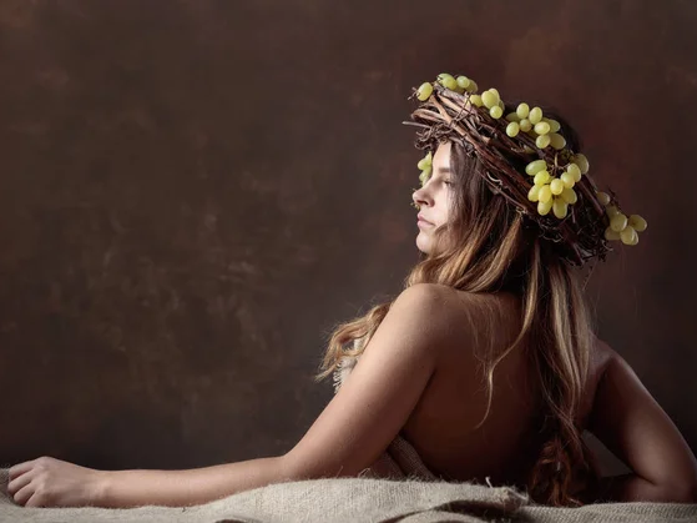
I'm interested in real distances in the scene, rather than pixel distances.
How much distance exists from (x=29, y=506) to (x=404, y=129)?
4.63 feet

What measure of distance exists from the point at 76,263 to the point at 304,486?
128cm

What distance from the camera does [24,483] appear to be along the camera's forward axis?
1.70 meters

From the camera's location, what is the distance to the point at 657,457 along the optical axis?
6.09ft

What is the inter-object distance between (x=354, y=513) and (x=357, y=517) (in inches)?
0.5

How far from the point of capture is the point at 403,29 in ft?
8.43

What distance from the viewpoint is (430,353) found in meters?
1.65

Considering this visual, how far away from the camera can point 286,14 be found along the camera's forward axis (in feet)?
8.35

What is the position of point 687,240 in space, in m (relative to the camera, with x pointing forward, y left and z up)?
(2.52, -0.90, 0.06)

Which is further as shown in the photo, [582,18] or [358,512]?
[582,18]

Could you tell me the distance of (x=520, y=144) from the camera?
1898 mm

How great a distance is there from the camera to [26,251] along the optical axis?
2.47 meters

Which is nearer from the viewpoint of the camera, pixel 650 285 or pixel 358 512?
pixel 358 512

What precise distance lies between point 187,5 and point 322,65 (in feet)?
1.27

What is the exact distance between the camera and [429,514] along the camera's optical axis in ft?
4.29

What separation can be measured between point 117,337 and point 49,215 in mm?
365

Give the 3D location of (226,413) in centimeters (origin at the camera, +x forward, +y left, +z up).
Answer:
(257, 33, -41)

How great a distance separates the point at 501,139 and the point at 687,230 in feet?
2.87

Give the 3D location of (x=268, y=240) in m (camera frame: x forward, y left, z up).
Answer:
(2.56, 0.22, 0.06)

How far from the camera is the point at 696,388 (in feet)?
8.39

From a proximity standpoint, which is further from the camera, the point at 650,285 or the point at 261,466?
the point at 650,285
